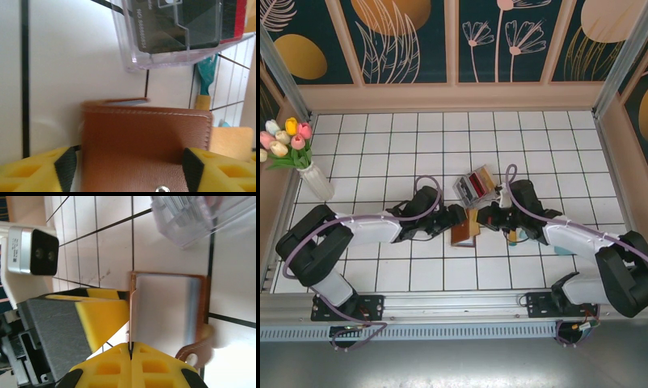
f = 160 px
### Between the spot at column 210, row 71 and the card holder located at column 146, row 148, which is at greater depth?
Comparing the card holder located at column 146, row 148 and the spot at column 210, row 71, the more distant object is the spot at column 210, row 71.

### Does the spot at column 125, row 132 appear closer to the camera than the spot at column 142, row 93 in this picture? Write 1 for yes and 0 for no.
1

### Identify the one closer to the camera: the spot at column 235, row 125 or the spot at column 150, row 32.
Weighing the spot at column 235, row 125 against the spot at column 150, row 32 for camera distance, the nearer is the spot at column 150, row 32.

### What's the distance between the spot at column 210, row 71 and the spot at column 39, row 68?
As the crow flies, the spot at column 210, row 71 to the spot at column 39, row 68 is 0.226 m.

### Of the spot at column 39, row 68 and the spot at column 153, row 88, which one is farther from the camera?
Measured from the camera, the farther of the spot at column 153, row 88 and the spot at column 39, row 68 is the spot at column 153, row 88.

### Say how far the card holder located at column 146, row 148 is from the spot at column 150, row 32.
The 3D distance between the card holder located at column 146, row 148 and the spot at column 150, row 32 comes to 0.081 m.

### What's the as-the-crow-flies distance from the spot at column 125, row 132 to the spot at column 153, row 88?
The spot at column 125, row 132 and the spot at column 153, row 88 are 0.077 m apart.

